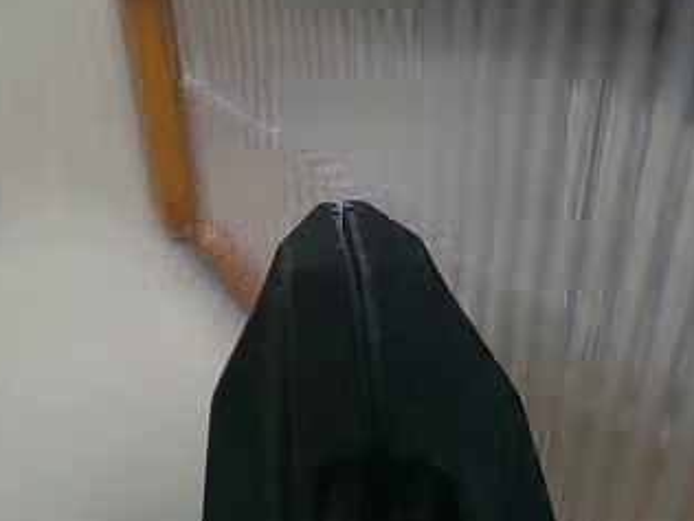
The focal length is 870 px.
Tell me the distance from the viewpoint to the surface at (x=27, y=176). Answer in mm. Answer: 351
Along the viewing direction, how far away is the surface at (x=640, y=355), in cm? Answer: 13.6
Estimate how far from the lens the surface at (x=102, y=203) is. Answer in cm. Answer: 33.6
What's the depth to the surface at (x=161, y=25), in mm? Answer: 232
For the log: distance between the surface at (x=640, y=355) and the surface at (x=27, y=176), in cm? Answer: 28.3
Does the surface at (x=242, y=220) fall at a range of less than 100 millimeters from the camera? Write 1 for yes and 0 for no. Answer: 0
